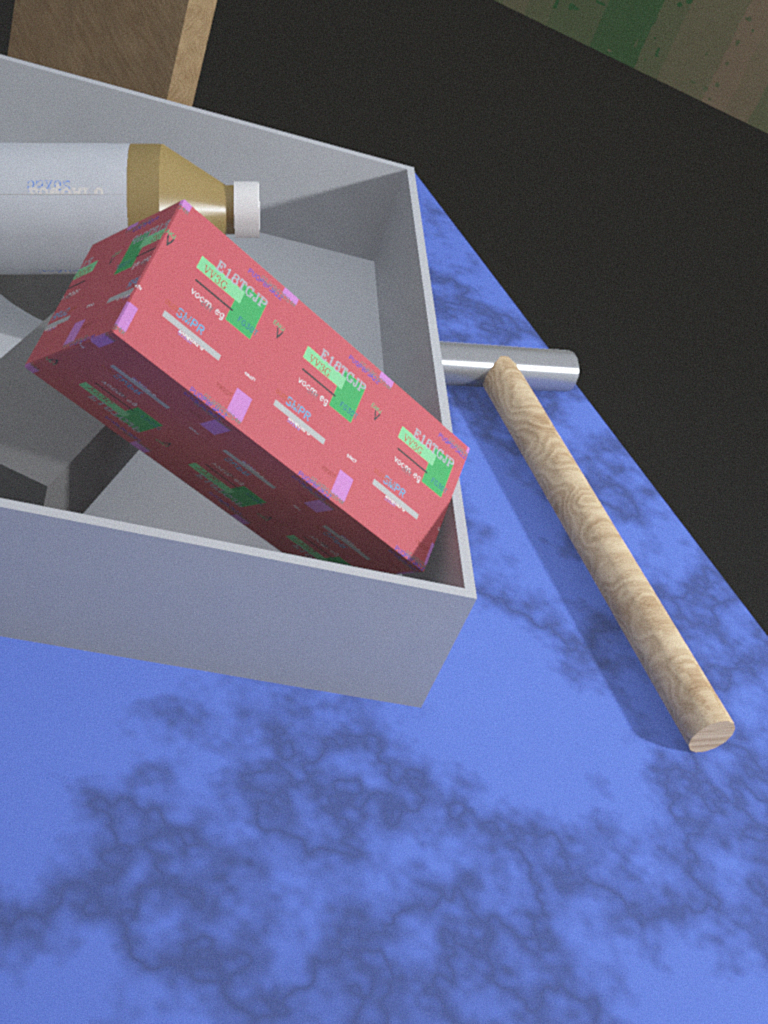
From this vantage point, how far off is the point at x=121, y=337? -> 50.8cm
Would you say the box seen at x=249, y=396 lies more than 100cm from where the camera is? -> nope
distance camera the point at x=31, y=508 -> 52.7cm
Along the viewing direction, how far away is the hammer seen at x=591, y=525? -> 72.6cm
From where this photo was taken, how far away is the bottle seen at x=101, y=199? -> 67.3cm
Depth check: which is nearer the camera, the point at x=524, y=333 or the point at x=540, y=427? -> the point at x=540, y=427
